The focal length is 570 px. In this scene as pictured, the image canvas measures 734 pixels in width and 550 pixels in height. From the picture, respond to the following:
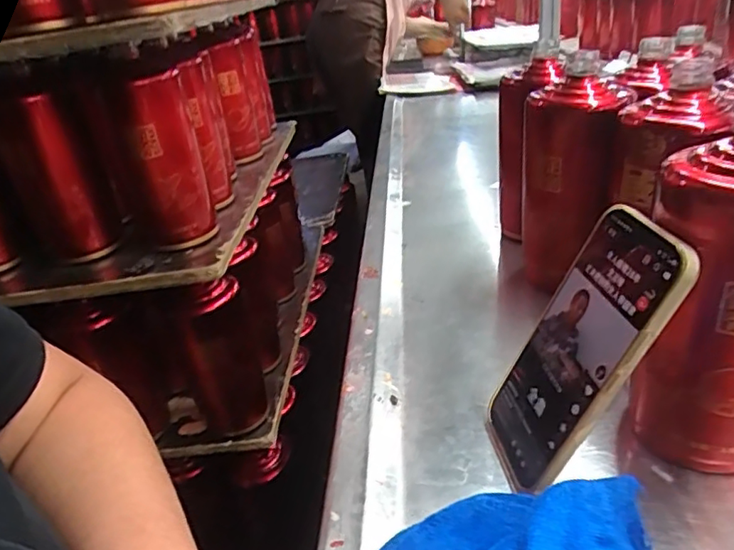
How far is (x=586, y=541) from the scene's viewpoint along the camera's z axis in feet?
0.786

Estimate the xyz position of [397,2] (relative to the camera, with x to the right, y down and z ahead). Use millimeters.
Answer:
(75, -680, 1419)

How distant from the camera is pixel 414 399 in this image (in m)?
0.407

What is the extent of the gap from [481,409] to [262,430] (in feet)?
1.047

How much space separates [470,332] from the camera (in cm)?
47.7

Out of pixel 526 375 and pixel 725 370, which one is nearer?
pixel 725 370

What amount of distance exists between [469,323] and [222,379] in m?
0.266

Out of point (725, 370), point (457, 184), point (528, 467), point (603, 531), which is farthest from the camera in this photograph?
point (457, 184)

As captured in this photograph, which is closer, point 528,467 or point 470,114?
point 528,467

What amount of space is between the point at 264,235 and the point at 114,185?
0.255 meters

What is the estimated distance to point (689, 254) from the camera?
25.8 centimetres

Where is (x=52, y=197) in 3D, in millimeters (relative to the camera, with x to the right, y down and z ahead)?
(-294, -72, 532)

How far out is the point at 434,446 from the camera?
0.365 m

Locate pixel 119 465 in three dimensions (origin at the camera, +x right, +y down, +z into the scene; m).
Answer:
(-0.126, 0.098, 0.290)

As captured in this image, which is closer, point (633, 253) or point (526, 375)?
point (633, 253)

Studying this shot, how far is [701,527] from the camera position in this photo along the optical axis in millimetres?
294

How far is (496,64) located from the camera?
1.353 m

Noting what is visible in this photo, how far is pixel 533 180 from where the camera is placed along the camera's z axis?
1.591 ft

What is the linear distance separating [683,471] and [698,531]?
1.56 inches

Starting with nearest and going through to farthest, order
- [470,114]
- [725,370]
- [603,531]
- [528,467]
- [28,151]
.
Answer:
1. [603,531]
2. [725,370]
3. [528,467]
4. [28,151]
5. [470,114]

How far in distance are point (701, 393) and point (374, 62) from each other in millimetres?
1264

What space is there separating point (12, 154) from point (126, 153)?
10.3 centimetres

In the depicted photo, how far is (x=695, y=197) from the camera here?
26.9 cm
